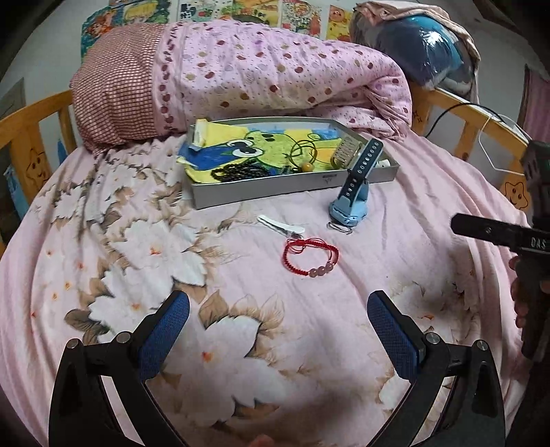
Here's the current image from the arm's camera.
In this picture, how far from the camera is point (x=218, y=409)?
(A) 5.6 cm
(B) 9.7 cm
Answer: (B) 9.7 cm
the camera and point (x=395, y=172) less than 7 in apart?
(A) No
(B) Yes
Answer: (A) No
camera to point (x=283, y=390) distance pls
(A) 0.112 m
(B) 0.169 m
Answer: (A) 0.112 m
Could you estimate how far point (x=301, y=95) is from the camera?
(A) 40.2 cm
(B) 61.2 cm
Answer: (A) 40.2 cm
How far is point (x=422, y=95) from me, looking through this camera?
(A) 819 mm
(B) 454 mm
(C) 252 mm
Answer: (B) 454 mm
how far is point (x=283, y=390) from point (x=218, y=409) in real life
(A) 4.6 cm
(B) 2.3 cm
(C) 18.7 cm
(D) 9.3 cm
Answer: (A) 4.6 cm
